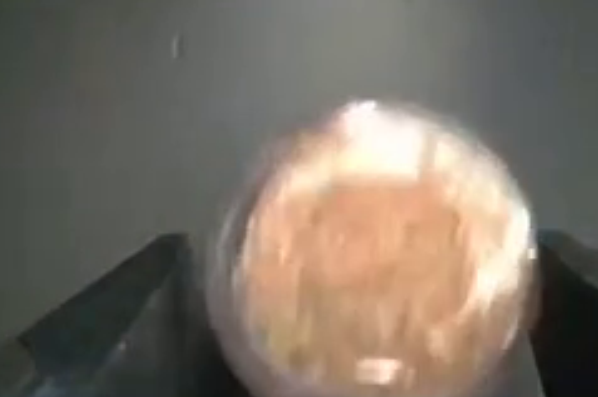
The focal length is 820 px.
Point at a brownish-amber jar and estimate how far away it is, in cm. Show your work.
Location: (373, 270)
Endpoints: (247, 199), (507, 357)
Span in pixels = √((507 - 247)² + (357 - 199)²) = 304 px
Actual span ≈ 3.7 cm
Distance from the camera = focal length × actual span / span in pixels = 820 × 3.7 / 304 = 10.0 cm
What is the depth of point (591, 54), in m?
0.15
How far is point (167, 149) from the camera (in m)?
0.15
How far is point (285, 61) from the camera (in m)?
0.15
